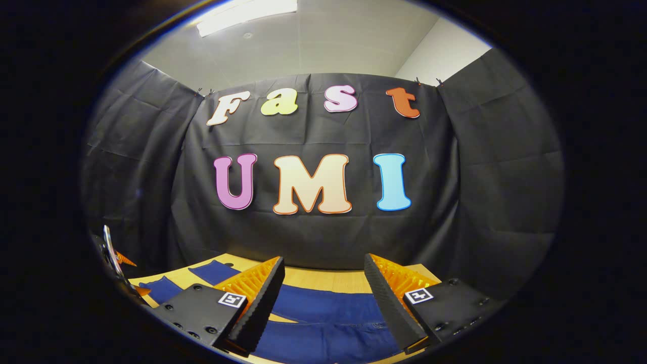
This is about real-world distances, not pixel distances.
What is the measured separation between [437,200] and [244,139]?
1.102 m

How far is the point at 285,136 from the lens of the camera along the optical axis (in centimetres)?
75.0

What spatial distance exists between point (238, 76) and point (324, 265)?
2.683m

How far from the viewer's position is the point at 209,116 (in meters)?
0.772

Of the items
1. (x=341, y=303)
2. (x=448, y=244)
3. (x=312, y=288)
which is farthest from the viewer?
(x=448, y=244)

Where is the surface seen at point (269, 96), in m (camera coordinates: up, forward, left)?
(0.595, 0.775, 0.325)

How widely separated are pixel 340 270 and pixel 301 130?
0.825 m

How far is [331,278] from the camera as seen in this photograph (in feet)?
2.094

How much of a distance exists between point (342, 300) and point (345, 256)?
0.289 meters

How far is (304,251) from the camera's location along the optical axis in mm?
729

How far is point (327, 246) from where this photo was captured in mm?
724

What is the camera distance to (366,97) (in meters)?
0.765

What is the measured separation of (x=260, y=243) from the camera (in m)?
0.734

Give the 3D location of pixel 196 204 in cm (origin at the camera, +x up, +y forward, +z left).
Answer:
(-12.8, 74.9, 77.3)

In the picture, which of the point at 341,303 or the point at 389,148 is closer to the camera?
the point at 341,303

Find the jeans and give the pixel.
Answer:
[323, 323]

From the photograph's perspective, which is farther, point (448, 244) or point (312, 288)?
point (448, 244)

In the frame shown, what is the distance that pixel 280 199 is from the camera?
727 mm
